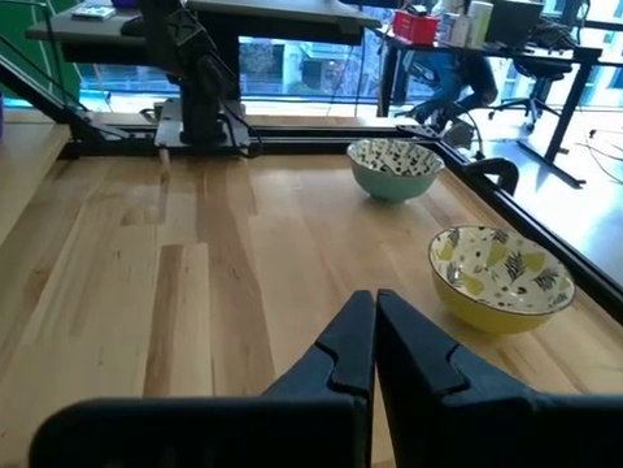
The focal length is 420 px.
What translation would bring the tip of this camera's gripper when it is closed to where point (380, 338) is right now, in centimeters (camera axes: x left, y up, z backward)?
(0.3, -0.2, 2.3)

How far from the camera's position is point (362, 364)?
0.216 feet

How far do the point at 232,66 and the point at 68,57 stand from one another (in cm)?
35.2

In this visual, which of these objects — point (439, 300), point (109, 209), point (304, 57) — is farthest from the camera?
point (304, 57)

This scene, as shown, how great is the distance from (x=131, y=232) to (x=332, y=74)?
3.168 m

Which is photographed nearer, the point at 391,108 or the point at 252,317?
the point at 252,317

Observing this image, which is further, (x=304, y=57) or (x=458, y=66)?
(x=304, y=57)

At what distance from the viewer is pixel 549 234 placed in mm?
471

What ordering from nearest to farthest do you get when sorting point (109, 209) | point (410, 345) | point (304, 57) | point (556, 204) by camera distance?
1. point (410, 345)
2. point (109, 209)
3. point (556, 204)
4. point (304, 57)

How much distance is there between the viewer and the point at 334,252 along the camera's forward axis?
17.20 inches

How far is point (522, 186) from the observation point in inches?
105.03

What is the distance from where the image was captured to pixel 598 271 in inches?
16.08

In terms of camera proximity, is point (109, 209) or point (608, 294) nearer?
point (608, 294)

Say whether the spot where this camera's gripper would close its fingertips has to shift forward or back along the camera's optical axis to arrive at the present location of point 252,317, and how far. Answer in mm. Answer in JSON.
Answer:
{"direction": "forward", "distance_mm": 241}

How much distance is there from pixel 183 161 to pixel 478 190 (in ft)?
1.339

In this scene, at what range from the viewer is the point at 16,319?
331 millimetres

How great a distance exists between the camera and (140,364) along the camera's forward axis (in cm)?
30.4

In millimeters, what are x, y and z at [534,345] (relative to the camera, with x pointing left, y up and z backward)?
(-188, -94, -343)

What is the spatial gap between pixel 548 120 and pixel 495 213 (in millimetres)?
3702

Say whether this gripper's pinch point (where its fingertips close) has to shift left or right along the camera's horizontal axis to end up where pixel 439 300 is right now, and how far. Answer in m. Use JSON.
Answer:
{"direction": "right", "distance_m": 0.101}

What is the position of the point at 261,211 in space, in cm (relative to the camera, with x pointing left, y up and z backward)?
(5.7, 2.6, -49.4)

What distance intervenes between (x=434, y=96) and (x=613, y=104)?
2.523 metres

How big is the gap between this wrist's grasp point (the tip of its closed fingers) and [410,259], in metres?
0.338

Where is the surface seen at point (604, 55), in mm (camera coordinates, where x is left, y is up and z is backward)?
(-1942, 1185, -2676)

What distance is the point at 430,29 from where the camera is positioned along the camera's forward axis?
7.053 feet

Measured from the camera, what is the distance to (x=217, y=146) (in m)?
0.598

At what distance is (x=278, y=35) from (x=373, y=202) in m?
0.661
